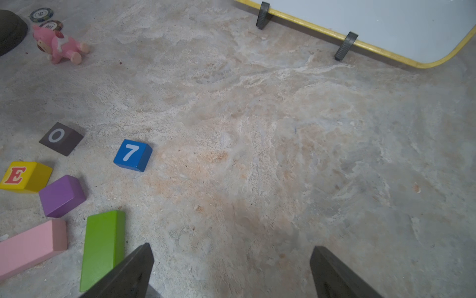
After flipping this image so top swaps with bottom, is the pink block at pixel (42, 242) on the right or left? Return JSON.
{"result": "left"}
Would shoving the pink block at pixel (42, 242) rightward bring it closer to the middle of the picture? Return JSON.
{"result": "yes"}
Of the gripper's left or right sides in the wrist camera view, which one has the green block at pixel (103, 255)? Return JSON.
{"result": "left"}
When the gripper slides sideways to push the green block at pixel (103, 255), which side of the gripper trails, left or right, from the camera's view? Return JSON.
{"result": "right"}
